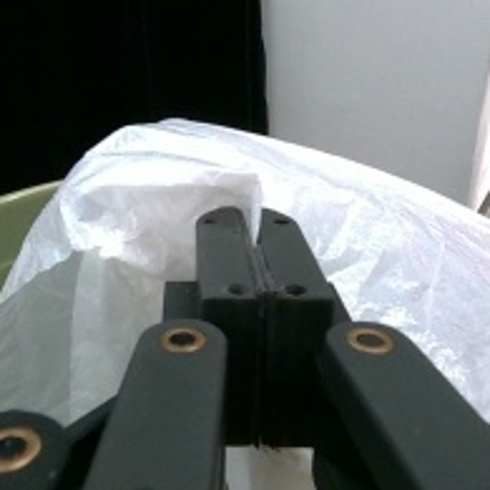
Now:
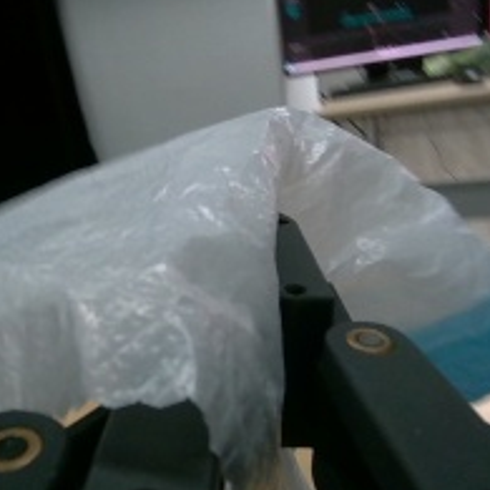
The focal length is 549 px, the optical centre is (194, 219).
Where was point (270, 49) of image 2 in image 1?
out of view
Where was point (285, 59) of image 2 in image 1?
out of view
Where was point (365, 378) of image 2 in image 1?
on the gripper
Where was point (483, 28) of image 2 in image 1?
out of view
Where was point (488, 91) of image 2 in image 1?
out of view
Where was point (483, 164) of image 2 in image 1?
out of view
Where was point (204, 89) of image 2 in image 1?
out of view
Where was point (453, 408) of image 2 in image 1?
on the gripper
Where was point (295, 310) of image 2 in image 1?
on the gripper
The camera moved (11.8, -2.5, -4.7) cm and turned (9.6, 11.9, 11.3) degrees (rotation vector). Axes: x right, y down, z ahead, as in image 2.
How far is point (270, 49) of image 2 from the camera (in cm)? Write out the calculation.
Same point in image 1: out of view, so can't triangulate
Depth: about 174.1 cm
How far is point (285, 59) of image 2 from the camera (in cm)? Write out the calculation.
Same point in image 1: out of view, so can't triangulate
Depth: about 178.4 cm
